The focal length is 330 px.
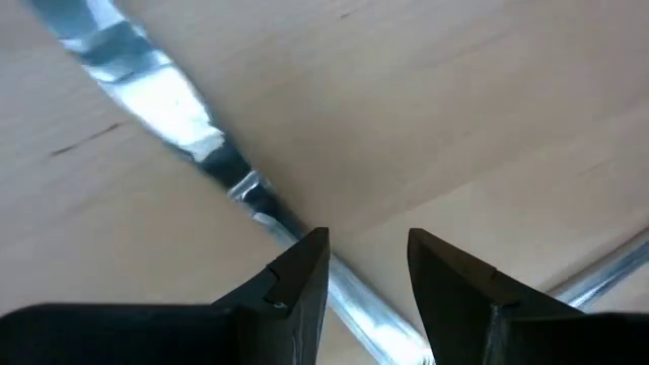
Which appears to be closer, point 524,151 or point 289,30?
point 289,30

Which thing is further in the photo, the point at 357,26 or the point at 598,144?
the point at 598,144

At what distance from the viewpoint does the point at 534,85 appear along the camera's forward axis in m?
0.12

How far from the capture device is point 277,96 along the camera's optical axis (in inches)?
4.24

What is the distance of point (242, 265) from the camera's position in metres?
0.12

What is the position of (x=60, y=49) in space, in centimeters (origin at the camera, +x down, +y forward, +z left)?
(-3.9, 9.3, 7.7)

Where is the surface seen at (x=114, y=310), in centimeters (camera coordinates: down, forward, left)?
(1.4, 3.5, 2.3)

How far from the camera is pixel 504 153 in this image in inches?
5.07

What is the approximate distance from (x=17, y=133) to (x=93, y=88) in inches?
1.01

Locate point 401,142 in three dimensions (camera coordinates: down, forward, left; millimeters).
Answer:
(-16, 119, -27)

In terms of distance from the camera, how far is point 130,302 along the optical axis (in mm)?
115

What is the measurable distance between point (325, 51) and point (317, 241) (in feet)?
0.20

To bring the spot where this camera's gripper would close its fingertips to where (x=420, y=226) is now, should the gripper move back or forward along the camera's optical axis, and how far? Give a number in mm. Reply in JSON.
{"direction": "forward", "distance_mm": 19}

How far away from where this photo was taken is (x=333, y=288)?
0.421 feet

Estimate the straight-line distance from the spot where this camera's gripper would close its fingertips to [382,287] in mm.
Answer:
34

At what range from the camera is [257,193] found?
4.50 inches

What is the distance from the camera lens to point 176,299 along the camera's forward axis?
0.387 ft

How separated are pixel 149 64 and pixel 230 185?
0.04 m

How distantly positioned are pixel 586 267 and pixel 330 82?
0.480ft

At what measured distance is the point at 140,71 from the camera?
0.323 ft

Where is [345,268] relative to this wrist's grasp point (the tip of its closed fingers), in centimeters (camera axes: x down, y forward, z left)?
(1.3, 1.8, 0.3)

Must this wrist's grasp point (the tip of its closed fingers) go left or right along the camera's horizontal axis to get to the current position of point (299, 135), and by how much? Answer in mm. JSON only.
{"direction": "left", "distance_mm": 20}

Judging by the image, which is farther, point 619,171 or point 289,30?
point 619,171

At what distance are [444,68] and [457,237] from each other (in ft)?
0.22

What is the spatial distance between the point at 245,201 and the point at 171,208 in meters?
0.02
